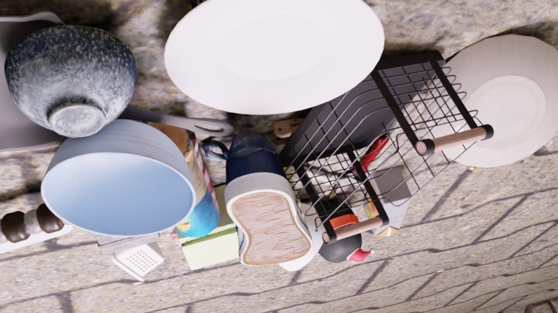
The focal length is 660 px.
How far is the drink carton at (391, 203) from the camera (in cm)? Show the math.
Endpoints: (389, 167), (389, 235)
Actual span: about 11.7 cm
Apparent span = 235 - 167 = 68 px
Depth = focal length * actual span / apparent span = 660 * 11.7 / 68 = 113.6 cm
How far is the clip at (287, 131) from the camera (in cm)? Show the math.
Endpoints: (299, 117), (276, 146)
Actual span: about 4.7 cm
Apparent span = sqrt((299 - 276)^2 + (146 - 117)^2) = 37 px
Depth = focal length * actual span / apparent span = 660 * 4.7 / 37 = 83.8 cm
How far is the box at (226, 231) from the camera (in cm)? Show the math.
Endpoints: (275, 174), (190, 268)
Actual span: about 18.6 cm
Apparent span = sqrt((275 - 190)^2 + (268 - 174)^2) = 127 px
Depth = focal length * actual span / apparent span = 660 * 18.6 / 127 = 96.7 cm
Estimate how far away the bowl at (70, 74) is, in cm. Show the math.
Endpoints: (5, 81), (135, 81)
Actual span: about 11.4 cm
Apparent span = 135 - 5 = 130 px
Depth = focal length * actual span / apparent span = 660 * 11.4 / 130 = 57.9 cm
